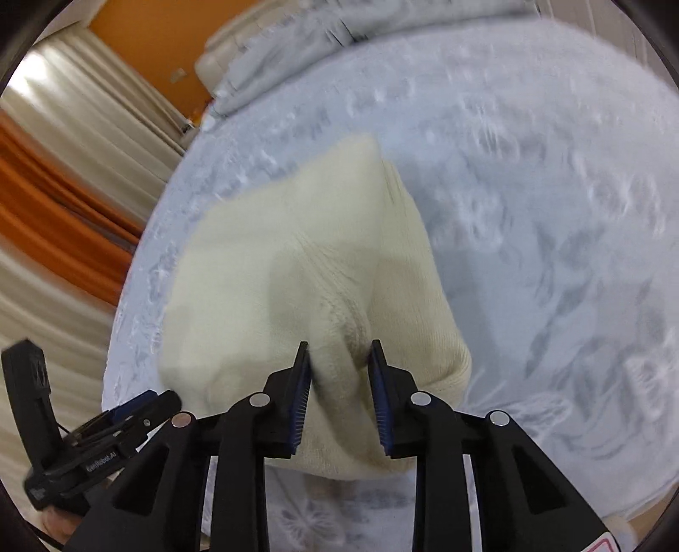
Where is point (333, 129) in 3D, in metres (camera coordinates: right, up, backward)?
(-0.010, 0.235, -0.348)

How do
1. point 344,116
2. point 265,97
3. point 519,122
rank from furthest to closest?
point 265,97 → point 344,116 → point 519,122

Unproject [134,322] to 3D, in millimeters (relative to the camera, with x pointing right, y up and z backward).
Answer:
(-437, -78, -434)

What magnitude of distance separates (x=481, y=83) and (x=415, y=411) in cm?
40.9

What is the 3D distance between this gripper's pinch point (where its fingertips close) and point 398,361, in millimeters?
29

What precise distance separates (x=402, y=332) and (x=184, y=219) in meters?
0.552

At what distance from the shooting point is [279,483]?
0.546 ft

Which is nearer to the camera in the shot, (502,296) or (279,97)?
(502,296)

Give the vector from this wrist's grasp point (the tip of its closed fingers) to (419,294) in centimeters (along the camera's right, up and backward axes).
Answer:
(4.3, 3.2, -1.4)

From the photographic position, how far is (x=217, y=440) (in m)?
0.064

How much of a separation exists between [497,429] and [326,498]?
151 mm

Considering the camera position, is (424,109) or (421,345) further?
(424,109)

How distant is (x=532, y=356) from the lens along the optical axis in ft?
0.414

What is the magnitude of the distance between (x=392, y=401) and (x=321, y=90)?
2.045ft

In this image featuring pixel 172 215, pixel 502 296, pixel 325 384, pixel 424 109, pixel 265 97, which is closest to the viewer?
pixel 325 384

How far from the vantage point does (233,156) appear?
1.721ft

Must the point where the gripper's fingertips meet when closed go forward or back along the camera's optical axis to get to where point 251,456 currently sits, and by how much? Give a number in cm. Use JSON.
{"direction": "back", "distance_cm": 7.5}

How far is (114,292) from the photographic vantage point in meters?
1.027

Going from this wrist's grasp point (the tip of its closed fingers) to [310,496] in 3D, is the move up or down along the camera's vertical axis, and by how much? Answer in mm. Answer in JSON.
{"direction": "down", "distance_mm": 122}

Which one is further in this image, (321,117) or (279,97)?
(279,97)

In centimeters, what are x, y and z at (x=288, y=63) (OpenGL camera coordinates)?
(-17.9, 77.2, -66.2)

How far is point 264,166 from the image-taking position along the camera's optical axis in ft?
1.317

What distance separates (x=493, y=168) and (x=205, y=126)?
3.646 ft

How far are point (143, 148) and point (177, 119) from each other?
0.604 metres

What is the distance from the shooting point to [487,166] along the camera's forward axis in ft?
0.639

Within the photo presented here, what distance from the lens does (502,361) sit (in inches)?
5.34

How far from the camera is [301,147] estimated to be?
36.7 cm
